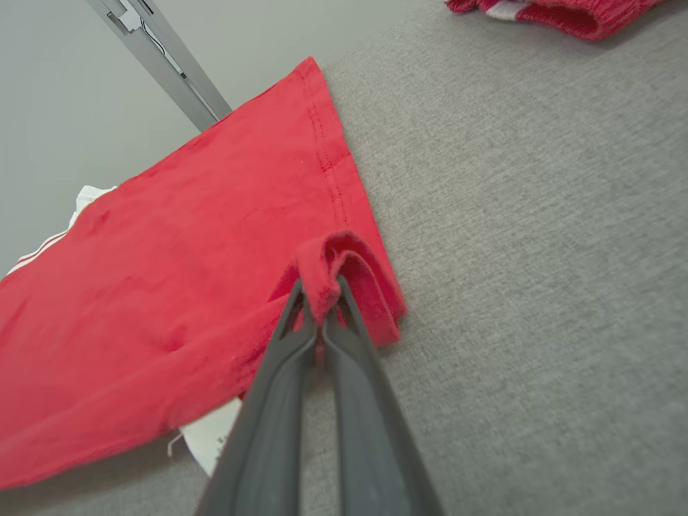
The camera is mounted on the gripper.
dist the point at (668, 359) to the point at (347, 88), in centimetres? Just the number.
22.7

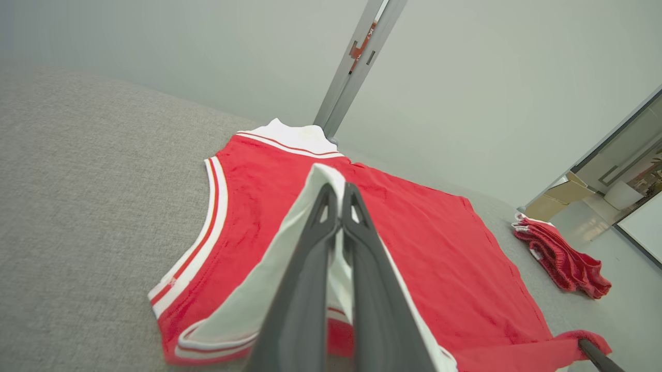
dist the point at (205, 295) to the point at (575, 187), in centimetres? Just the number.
165.5

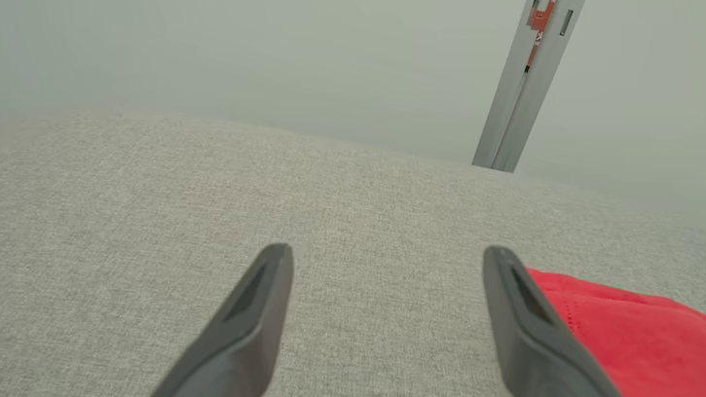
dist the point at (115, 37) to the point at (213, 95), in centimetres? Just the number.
16.0

